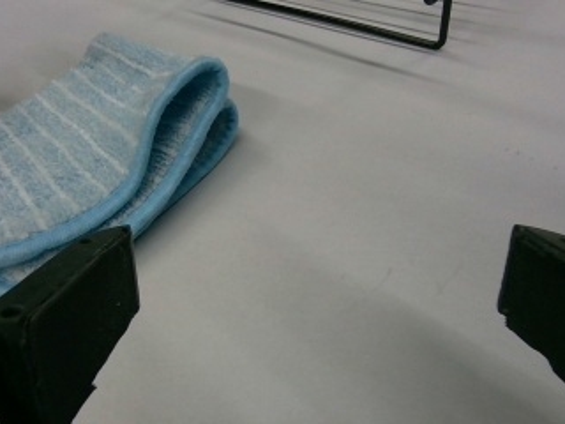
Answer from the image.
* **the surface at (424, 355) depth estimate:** 125 millimeters
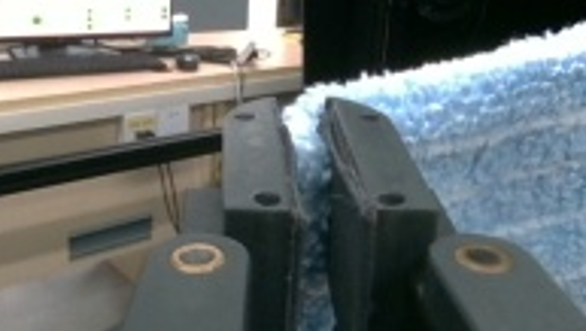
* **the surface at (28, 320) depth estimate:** 1807 millimeters
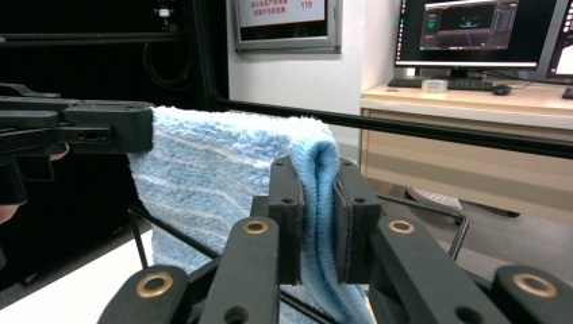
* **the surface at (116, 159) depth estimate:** 1480 millimeters
